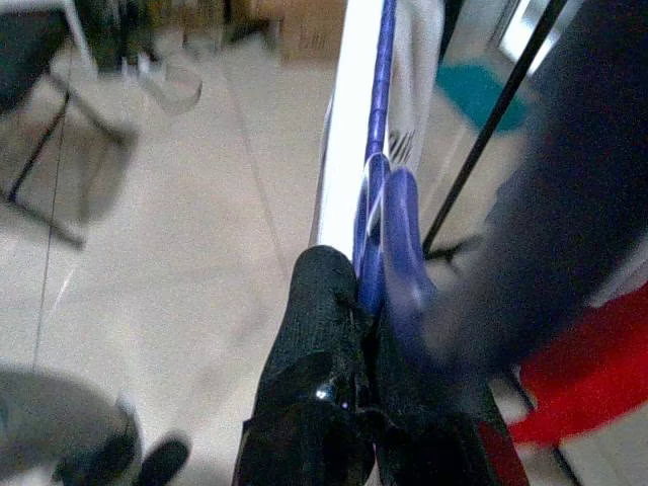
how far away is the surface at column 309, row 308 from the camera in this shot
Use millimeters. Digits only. 71
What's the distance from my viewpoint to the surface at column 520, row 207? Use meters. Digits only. 0.06
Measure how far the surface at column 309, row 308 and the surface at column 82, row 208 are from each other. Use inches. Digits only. 48
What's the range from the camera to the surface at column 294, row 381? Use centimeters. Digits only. 6
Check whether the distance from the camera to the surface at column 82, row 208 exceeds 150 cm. Nope
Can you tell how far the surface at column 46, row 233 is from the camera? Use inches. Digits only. 41
